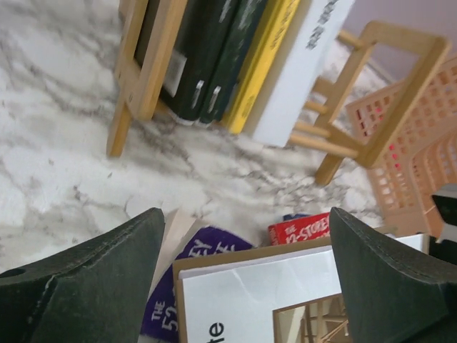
Lateral shift needed to align the end effector with the yellow book? I need it in centimetres. Use signs: + is right.
1.3
